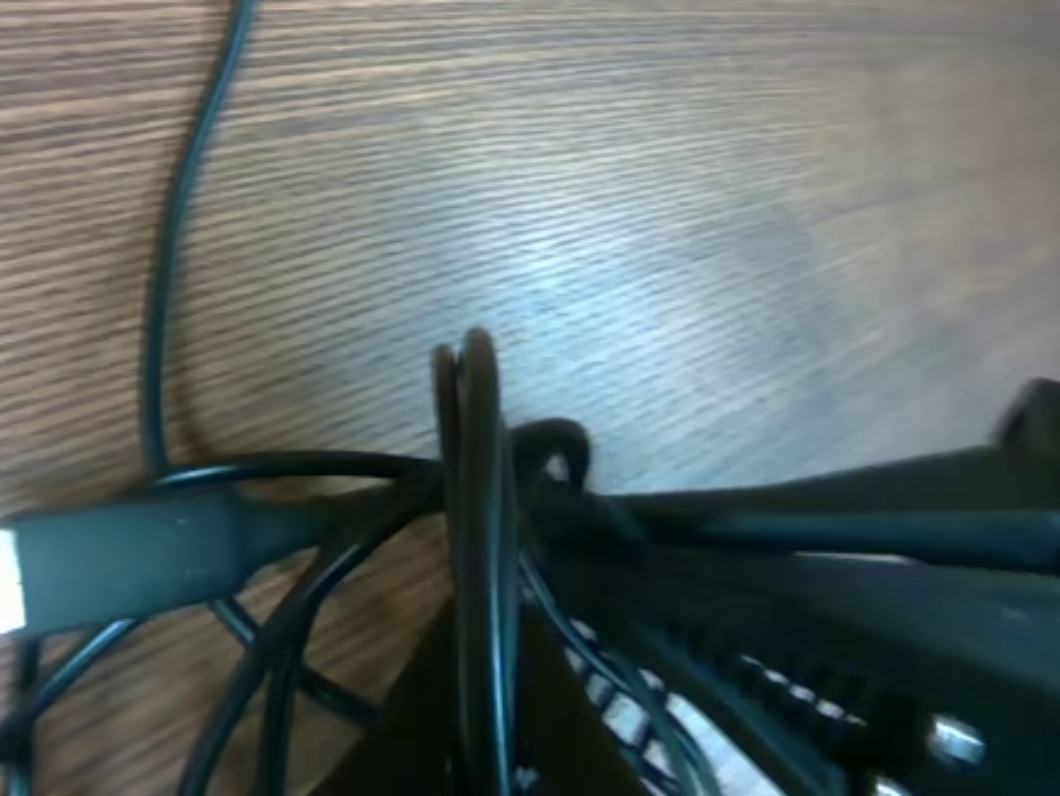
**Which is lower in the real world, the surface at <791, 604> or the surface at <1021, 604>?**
The surface at <791, 604>.

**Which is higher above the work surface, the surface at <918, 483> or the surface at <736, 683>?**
The surface at <918, 483>.

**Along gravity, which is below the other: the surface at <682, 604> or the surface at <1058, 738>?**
The surface at <682, 604>.

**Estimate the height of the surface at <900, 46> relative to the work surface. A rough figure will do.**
About 0 inches.

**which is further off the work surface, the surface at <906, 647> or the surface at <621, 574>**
The surface at <906, 647>.

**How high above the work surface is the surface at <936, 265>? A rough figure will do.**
About 0 inches.

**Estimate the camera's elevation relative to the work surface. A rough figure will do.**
About 5 inches.

